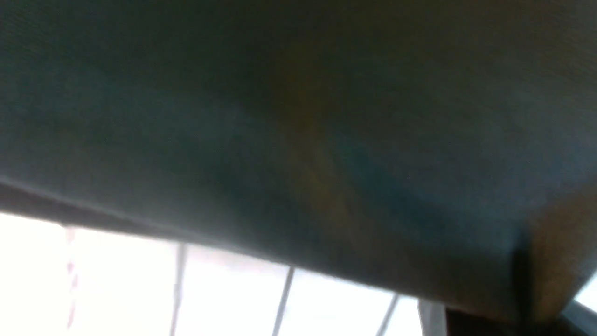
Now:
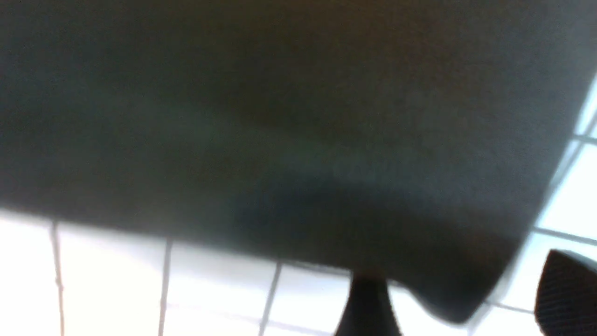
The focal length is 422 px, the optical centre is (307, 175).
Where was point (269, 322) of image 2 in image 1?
out of view
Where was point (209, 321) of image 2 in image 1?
out of view
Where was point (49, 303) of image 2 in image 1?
out of view
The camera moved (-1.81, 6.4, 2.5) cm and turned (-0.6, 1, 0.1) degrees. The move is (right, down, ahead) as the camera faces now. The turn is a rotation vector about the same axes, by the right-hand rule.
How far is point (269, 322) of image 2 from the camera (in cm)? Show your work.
Match in image 1: out of view, so can't triangulate
Estimated depth ≈ 20.7 cm
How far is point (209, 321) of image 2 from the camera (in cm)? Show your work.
Match in image 1: out of view, so can't triangulate
Estimated depth ≈ 20.9 cm
